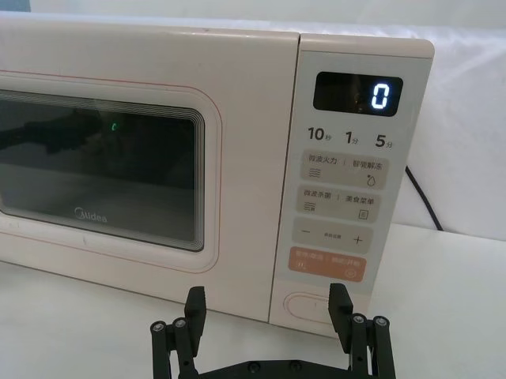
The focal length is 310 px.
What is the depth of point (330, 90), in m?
0.20
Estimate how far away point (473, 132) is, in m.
0.44
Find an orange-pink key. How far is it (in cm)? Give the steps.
Pixel: (328, 266)
Opposite edges: (289, 257), (364, 270)
Span in the image = sqrt((364 - 289)^2 + (270 - 257)^2) = 76 px
True span ≈ 5.9 cm
Distance = focal length * true span / span in the image = 310 * 5.9 / 76 = 24.1 cm
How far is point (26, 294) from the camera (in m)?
0.31
